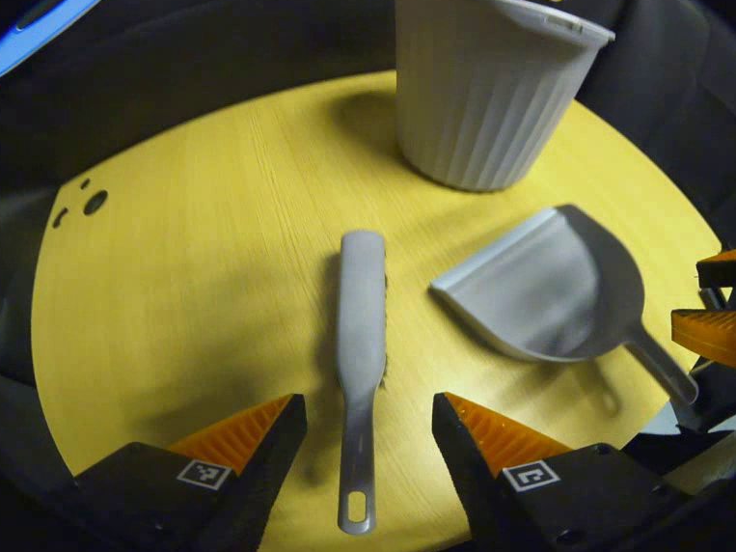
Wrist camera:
nearer item, the surface at column 216, row 228 vs the surface at column 429, row 452 = surface at column 429, row 452
farther item, the surface at column 267, row 460 vs the surface at column 405, row 354 = surface at column 405, row 354
line length the surface at column 422, row 289 to the surface at column 267, row 460 (cm) = 19.0
the surface at column 243, row 401 z-depth (cm) = 20.6
the surface at column 414, row 462 or the surface at column 422, row 289 farther away = surface at column 422, row 289
direct distance the surface at column 216, row 228–the surface at column 429, row 452 (cm) = 28.8
distance from the surface at column 243, row 401 to the surface at column 405, row 354 (cm) = 13.2
